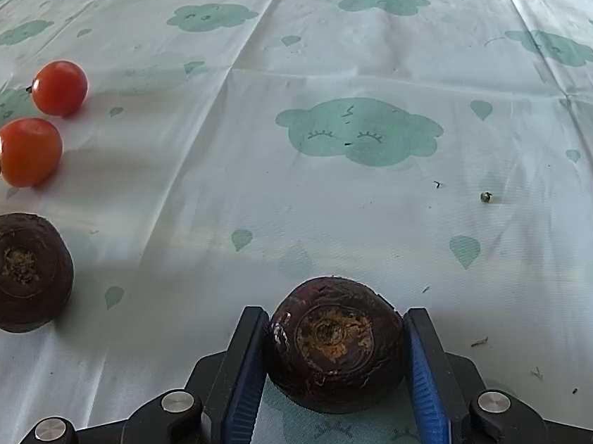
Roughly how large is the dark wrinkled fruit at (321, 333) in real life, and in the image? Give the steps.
Real span ≈ 3.6 cm
Opposite edges: (286, 298), (384, 396)
Span in pixels = √((384 - 286)² + (396 - 298)²) = 139 px
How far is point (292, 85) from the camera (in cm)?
20.9
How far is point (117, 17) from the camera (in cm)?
27.8
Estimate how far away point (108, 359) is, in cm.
11.9
